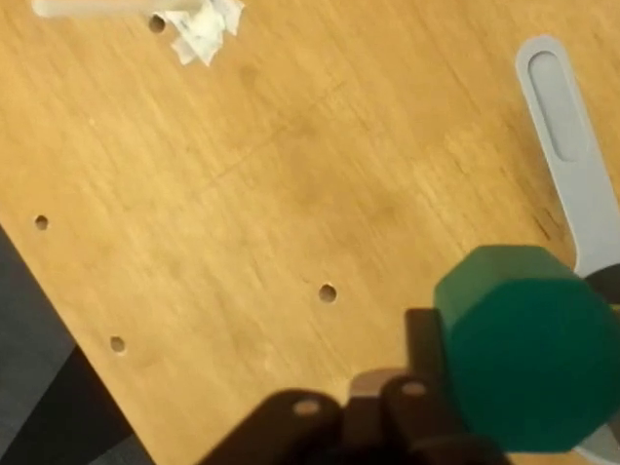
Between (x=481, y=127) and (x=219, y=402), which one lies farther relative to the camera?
(x=219, y=402)

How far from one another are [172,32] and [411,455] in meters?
0.311

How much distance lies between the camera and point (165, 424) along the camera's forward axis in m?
0.408

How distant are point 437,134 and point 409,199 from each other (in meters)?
0.033

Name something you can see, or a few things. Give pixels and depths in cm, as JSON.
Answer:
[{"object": "green block", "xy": [532, 363], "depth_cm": 13.6}]

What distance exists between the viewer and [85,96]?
1.296 ft

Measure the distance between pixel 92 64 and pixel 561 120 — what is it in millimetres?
249

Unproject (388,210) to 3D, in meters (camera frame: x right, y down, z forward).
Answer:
(0.038, -0.011, 0.341)

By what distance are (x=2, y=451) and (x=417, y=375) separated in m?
0.769

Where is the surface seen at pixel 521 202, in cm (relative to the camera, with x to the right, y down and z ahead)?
(9.6, -1.4, 31.7)

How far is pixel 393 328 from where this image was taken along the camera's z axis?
1.142 ft

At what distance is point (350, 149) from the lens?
0.344 metres

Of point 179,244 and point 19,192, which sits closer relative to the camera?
point 179,244

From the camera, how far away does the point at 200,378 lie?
394 mm

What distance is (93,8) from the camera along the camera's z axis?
0.299 m

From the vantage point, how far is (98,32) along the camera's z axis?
0.387 meters

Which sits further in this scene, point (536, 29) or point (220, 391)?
point (220, 391)

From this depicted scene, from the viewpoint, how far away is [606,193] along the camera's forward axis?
0.818ft
